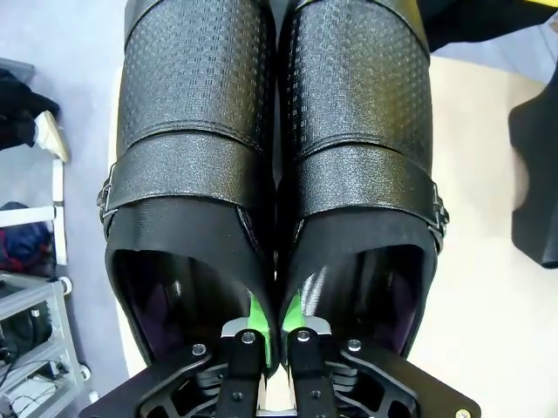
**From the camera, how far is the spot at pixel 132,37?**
12.1 centimetres.

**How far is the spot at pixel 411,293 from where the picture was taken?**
12.3 centimetres.

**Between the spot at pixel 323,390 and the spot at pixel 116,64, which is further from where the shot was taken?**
The spot at pixel 116,64.

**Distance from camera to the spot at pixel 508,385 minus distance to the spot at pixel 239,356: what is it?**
22.4 centimetres.

